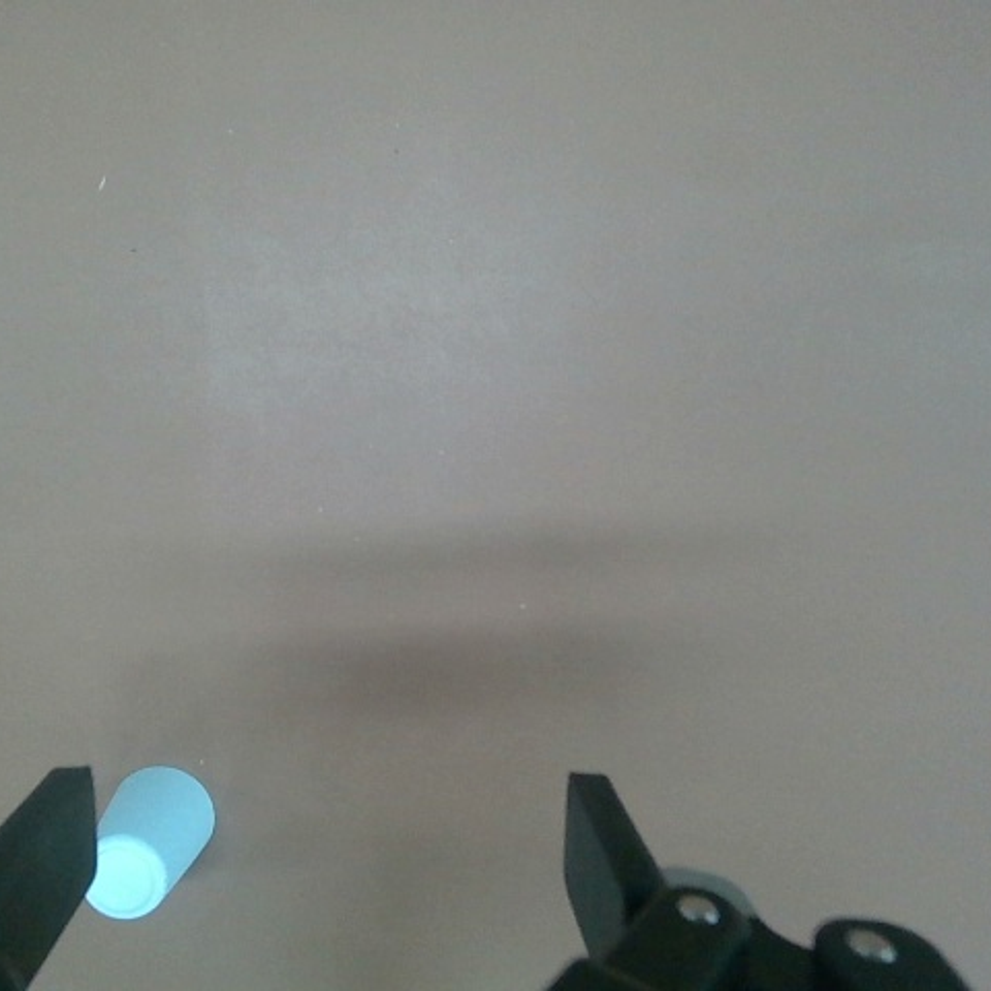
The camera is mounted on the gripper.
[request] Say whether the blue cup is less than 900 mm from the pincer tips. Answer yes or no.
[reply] Yes
